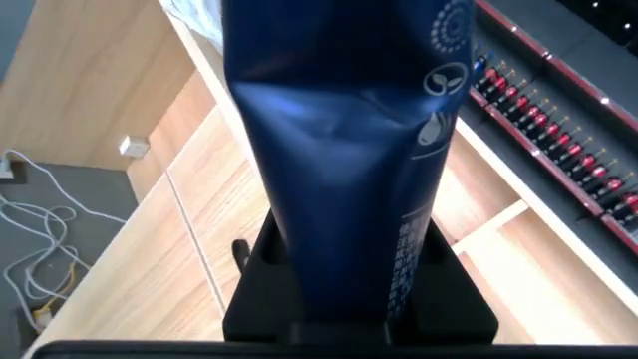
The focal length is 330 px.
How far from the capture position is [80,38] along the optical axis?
1.04 metres

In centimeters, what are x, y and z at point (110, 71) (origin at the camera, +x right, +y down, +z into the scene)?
(-74.5, -38.7, 115.6)

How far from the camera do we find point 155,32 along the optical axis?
44.21 inches

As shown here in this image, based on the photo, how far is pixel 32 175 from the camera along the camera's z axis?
127.2 cm

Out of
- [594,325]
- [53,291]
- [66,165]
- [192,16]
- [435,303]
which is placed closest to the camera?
[435,303]

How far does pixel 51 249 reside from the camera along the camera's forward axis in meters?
1.14

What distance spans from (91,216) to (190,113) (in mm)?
576

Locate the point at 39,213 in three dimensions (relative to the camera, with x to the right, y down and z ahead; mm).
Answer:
(-1029, 124, 1193)

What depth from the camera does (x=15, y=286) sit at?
1.01m

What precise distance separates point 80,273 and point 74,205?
0.30 m

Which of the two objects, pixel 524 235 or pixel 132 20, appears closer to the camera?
pixel 524 235

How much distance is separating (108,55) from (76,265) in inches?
29.31

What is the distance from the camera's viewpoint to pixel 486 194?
27.14 inches

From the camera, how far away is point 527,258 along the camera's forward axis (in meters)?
0.62

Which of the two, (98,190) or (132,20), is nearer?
(132,20)

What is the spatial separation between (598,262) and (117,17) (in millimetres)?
1377

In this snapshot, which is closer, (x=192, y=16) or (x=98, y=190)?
(x=192, y=16)

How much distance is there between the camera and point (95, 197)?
4.506 ft

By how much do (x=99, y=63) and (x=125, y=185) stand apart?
596 mm

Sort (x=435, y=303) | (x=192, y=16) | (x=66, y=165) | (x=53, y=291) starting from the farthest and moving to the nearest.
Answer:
(x=66, y=165) > (x=53, y=291) > (x=192, y=16) > (x=435, y=303)

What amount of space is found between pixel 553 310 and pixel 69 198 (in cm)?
159.8

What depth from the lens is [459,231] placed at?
0.71 m

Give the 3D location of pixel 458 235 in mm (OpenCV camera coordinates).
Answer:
(302, 122, 715)
